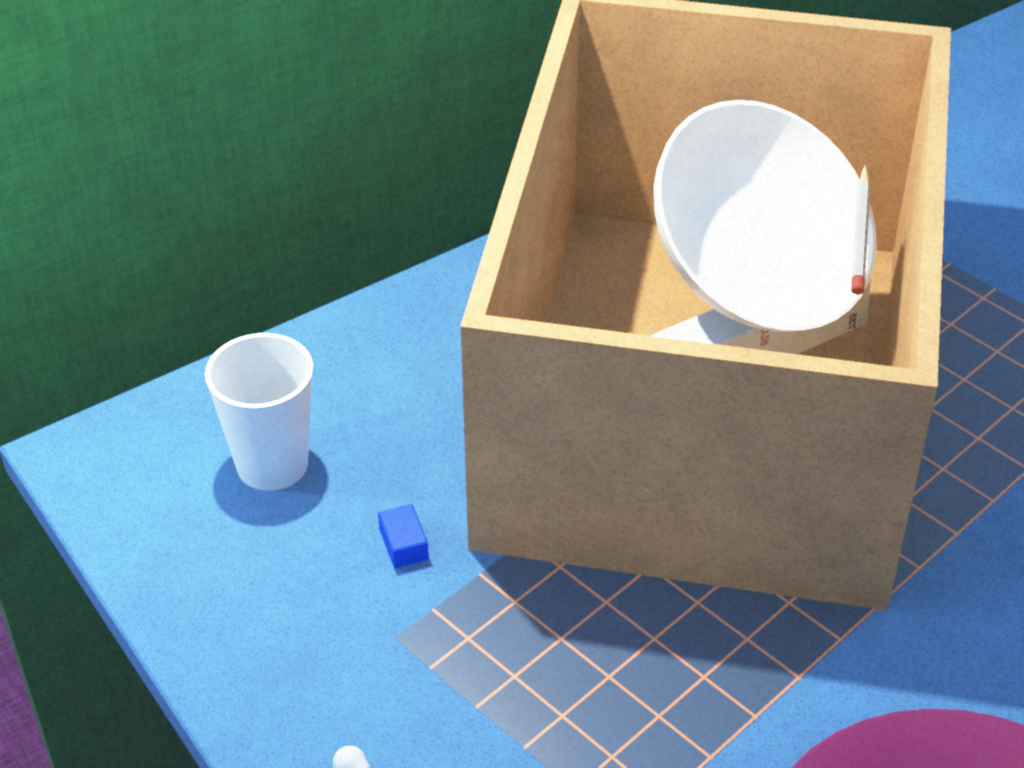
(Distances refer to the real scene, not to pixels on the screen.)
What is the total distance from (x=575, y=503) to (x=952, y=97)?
2.230 feet

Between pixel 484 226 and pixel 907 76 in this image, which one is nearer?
pixel 907 76

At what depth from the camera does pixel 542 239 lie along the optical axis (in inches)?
55.12

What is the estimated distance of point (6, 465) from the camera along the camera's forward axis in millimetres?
1401

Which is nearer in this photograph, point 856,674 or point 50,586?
point 856,674

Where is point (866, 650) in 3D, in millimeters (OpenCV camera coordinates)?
(243, 183, 1253)

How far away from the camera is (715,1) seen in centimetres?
176.9

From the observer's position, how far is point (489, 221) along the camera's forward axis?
1.770m

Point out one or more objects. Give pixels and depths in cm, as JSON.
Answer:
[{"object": "pencil", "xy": [860, 234], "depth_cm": 133.9}, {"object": "bowl", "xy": [760, 216], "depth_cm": 138.5}]

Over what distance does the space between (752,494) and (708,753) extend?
0.568 ft

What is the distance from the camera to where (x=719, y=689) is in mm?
1230

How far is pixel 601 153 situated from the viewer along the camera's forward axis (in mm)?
1534

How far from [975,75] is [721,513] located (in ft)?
2.276

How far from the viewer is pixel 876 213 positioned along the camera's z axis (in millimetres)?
1523

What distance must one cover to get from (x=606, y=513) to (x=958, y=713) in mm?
268

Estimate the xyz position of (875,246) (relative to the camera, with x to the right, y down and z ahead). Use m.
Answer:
(0.270, -0.102, 1.358)

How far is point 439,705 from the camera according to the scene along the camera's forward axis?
122.2 centimetres

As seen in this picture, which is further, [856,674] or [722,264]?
[722,264]
